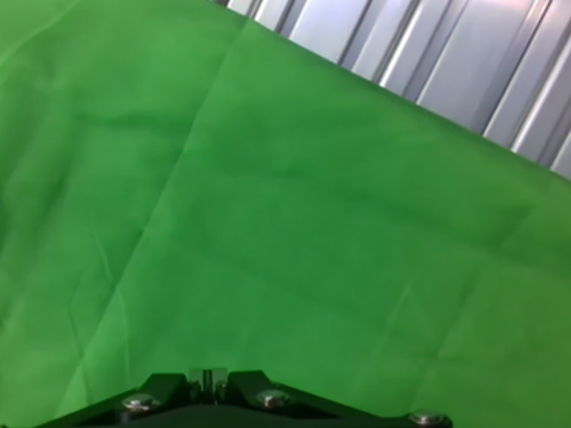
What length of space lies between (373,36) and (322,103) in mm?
47

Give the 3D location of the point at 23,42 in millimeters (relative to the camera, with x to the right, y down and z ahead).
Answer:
(-154, -101, 396)

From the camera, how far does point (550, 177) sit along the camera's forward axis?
380mm

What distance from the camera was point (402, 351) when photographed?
1.352 ft

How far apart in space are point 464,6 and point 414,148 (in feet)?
0.265

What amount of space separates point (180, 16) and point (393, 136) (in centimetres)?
13.8

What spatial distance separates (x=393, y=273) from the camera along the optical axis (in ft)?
1.333

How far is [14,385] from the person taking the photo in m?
0.425

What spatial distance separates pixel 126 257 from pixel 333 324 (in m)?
0.128

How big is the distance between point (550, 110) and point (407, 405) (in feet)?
0.604

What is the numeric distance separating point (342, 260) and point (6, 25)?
0.241 meters

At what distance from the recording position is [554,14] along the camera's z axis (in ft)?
1.268

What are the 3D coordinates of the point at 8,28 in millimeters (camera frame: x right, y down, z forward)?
(-163, -109, 395)

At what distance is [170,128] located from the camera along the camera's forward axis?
1.311ft

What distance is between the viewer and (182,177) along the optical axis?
0.404 meters

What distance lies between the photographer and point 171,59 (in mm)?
393

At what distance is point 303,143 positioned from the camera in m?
0.396

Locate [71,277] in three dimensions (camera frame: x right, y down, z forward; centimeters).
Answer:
(-13.0, 3.9, 41.5)
